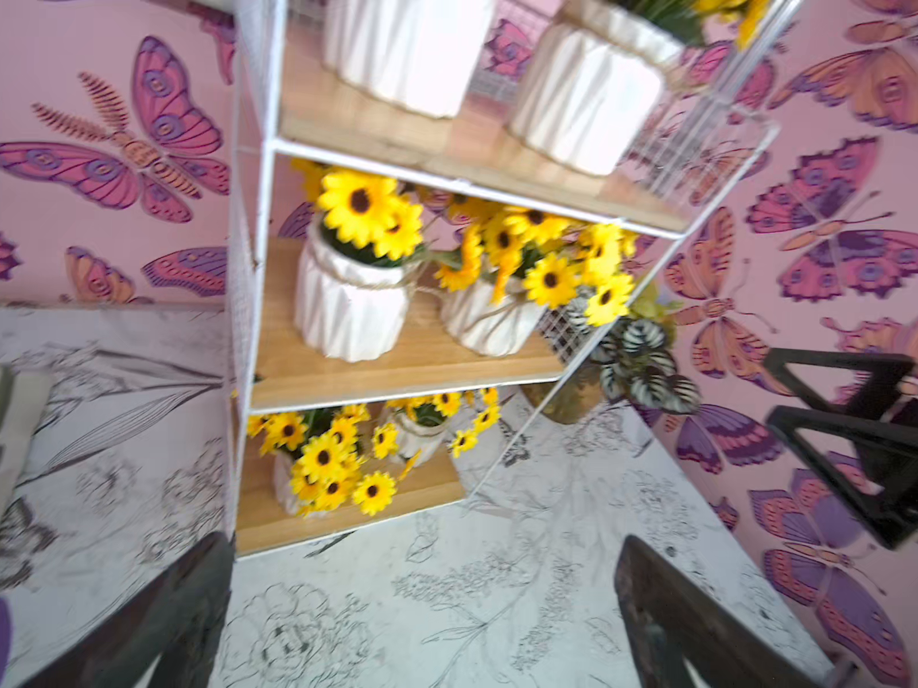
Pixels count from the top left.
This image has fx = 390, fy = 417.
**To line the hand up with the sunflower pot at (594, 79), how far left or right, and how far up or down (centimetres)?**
10.2 centimeters to the right, 11.3 centimeters up

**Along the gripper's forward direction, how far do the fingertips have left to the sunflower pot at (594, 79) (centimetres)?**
21.1 centimeters

